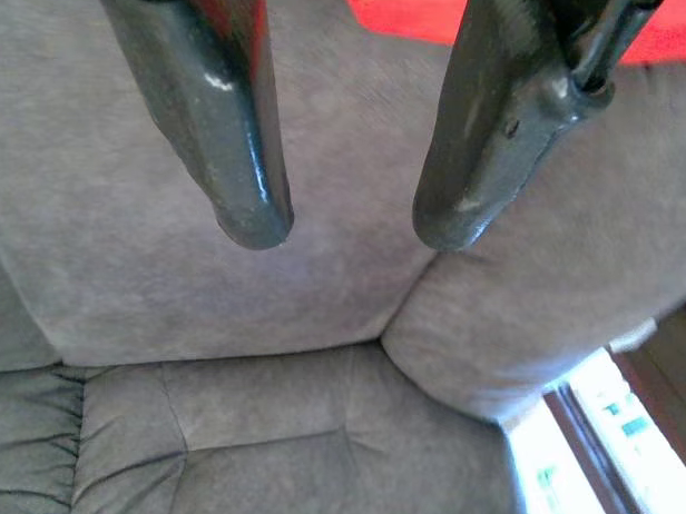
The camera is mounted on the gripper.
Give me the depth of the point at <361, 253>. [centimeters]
49.9
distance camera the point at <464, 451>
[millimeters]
677
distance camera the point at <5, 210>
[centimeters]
37.4
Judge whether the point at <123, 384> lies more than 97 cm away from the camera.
nope
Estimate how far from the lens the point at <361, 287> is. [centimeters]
55.8
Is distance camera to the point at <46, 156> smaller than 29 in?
yep
